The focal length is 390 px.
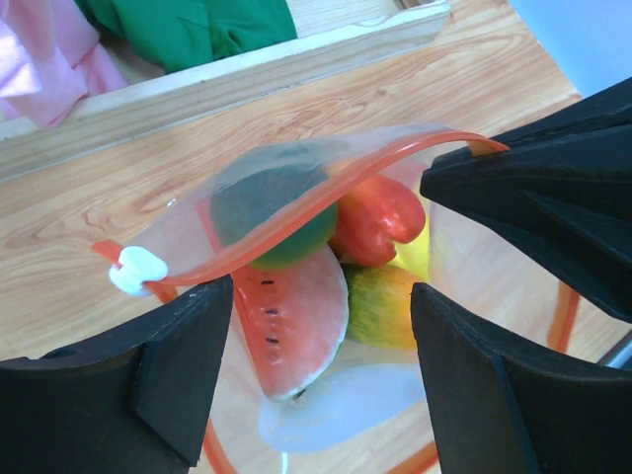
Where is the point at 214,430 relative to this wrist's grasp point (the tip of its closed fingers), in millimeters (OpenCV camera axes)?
(-85, 132, 155)

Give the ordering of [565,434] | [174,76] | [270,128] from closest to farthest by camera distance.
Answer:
[565,434] < [174,76] < [270,128]

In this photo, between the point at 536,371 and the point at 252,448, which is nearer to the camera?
the point at 536,371

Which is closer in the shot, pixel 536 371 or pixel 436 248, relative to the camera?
pixel 536 371

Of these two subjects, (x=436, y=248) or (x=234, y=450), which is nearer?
(x=234, y=450)

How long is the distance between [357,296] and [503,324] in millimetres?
217

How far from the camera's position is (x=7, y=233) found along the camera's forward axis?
0.315m

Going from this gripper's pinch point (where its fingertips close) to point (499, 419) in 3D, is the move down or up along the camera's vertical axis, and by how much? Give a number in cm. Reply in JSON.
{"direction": "down", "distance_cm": 1.7}

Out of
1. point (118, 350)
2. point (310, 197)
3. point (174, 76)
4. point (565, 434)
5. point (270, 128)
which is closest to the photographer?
point (565, 434)

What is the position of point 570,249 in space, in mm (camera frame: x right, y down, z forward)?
(80, 3, 123)

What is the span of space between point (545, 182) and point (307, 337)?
0.156 metres

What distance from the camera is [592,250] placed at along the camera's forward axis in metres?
0.118

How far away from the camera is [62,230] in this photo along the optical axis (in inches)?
12.77

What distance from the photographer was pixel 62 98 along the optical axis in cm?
26.8

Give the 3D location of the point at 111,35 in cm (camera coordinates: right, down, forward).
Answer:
(-20.3, -19.8, 36.7)

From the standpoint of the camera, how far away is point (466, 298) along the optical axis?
387 mm

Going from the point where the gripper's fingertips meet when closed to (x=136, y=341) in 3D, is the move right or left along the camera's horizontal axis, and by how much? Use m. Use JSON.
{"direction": "left", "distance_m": 0.040}

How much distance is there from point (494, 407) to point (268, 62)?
1.155 feet

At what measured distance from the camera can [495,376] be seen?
77mm

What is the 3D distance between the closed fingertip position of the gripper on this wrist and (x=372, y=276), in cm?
10.8

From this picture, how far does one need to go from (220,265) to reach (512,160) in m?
0.096

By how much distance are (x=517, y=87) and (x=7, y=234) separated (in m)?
0.569

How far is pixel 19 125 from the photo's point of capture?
288 millimetres

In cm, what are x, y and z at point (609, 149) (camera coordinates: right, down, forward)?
(6.8, -2.1, 9.0)

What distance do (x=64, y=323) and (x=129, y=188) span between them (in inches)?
4.93

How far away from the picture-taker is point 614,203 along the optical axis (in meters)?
0.099

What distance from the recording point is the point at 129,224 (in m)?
0.337
